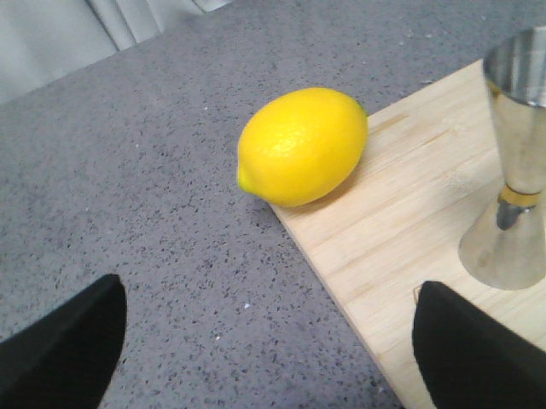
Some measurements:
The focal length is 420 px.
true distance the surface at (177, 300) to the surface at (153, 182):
0.118 m
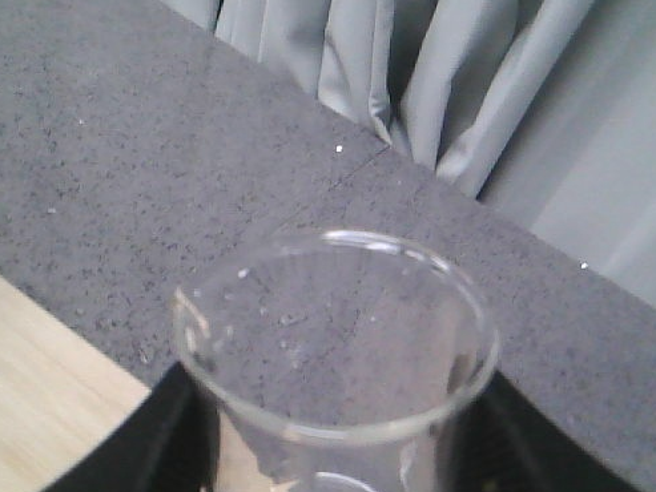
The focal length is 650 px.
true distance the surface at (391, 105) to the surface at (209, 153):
0.171 m
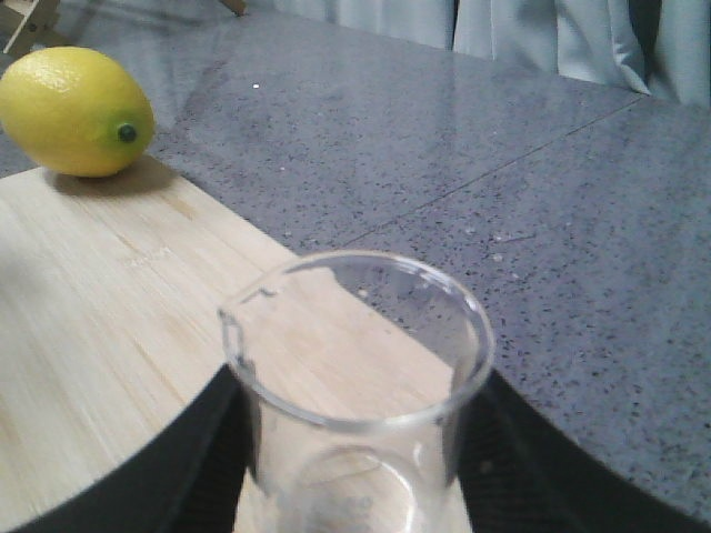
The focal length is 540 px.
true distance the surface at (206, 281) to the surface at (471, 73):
0.352 m
